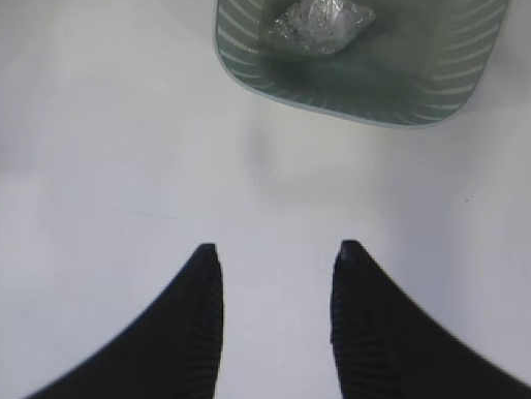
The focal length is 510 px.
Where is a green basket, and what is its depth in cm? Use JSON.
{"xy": [360, 77], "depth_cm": 36.0}
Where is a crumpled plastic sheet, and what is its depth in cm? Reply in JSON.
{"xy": [320, 13], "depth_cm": 32.8}
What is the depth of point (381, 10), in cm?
35.9
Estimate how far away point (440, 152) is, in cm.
35.8
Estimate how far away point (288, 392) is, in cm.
36.4
